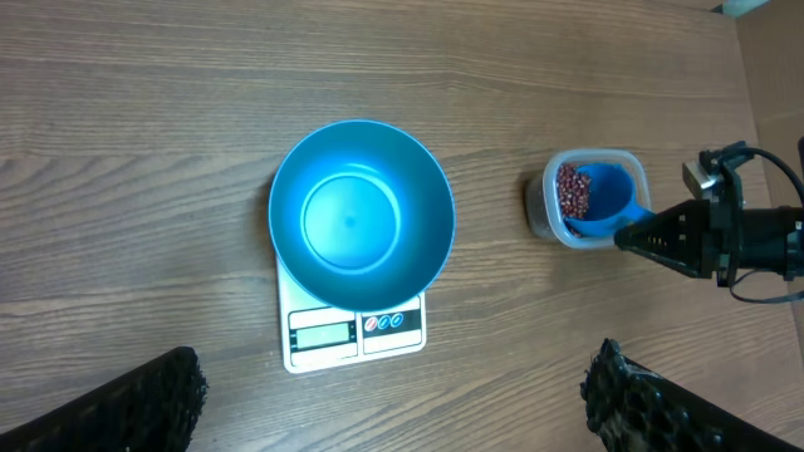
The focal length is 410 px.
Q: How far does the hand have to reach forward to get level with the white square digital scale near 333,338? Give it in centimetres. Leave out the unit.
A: 25.0
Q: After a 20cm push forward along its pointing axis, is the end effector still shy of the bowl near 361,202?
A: yes
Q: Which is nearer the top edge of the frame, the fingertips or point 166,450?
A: the fingertips
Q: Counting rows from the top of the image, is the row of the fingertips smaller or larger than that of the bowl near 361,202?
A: larger
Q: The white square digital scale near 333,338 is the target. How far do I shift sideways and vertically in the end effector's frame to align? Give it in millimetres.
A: 71 left and 211 down
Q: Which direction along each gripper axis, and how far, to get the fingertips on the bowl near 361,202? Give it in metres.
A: 0.044 left, 0.091 down and 0.318 forward
